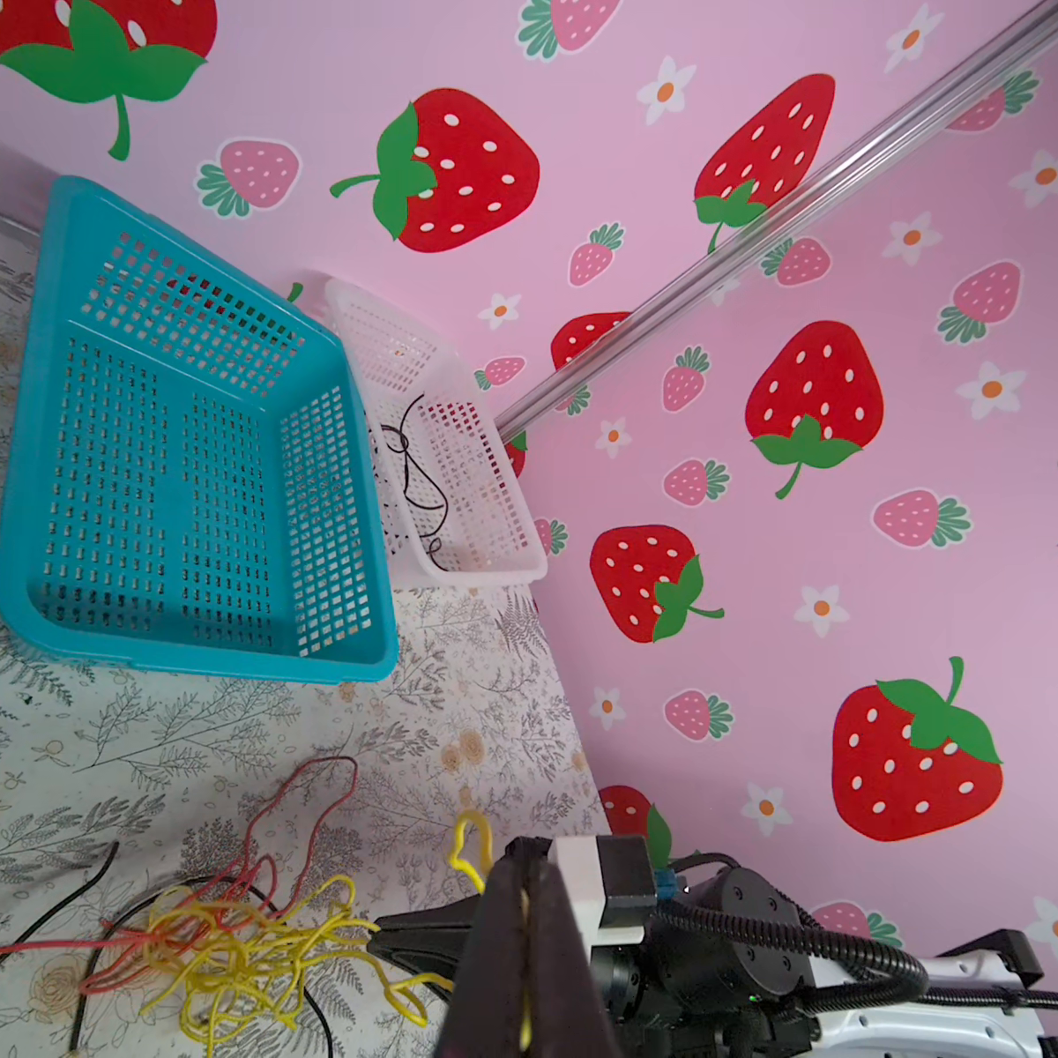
Which side should I shove the blue basket located at (189,531) from, left or right, so it slides out of the frame across the more distant side edge?
=> left
The blue basket located at (189,531) would vanish from the frame earliest under a pan in which direction, left or right?
=> right
